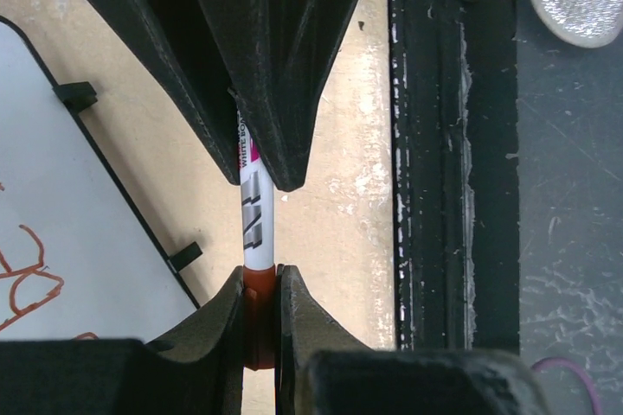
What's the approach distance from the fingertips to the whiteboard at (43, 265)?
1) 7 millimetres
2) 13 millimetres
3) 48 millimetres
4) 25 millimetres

3

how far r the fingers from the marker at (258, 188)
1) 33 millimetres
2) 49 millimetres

2

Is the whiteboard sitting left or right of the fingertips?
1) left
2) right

1

